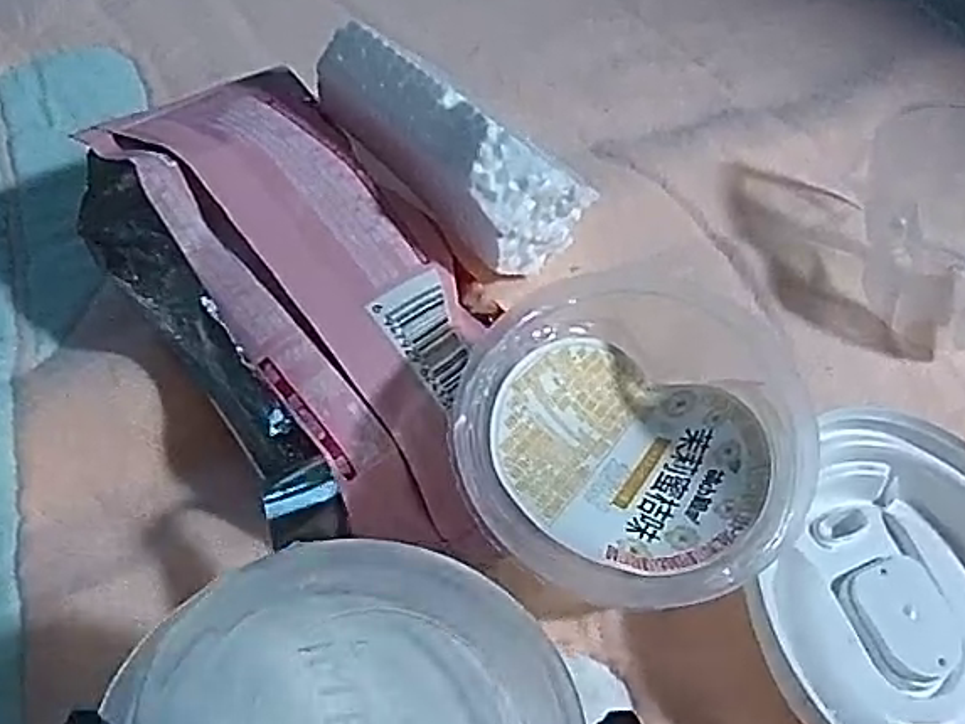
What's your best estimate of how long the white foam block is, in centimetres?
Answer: 6.9 centimetres
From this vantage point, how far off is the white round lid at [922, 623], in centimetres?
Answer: 20.0 centimetres
